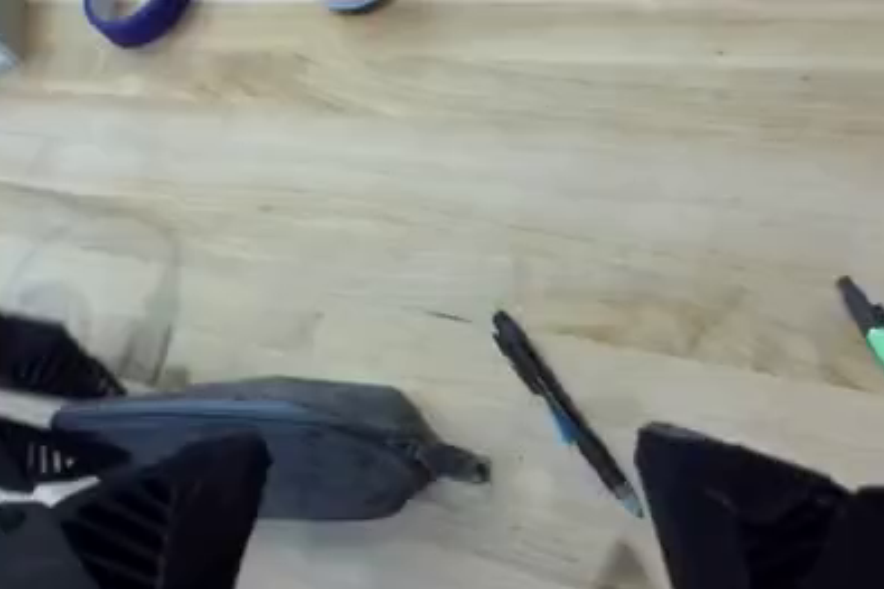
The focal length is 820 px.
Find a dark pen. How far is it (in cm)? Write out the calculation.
Location: (513, 343)
Opposite edges: (495, 317), (636, 516)
Span in the image = √((636 - 495)² + (516 - 317)²) = 244 px
Physical span ≈ 14.3 cm
Depth = focal length × physical span / span in the image = 820 × 14.3 / 244 = 48.1 cm
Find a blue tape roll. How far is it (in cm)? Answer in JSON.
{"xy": [115, 30], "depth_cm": 68.2}
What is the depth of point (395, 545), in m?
0.484
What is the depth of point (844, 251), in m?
0.437
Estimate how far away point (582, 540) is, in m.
0.445
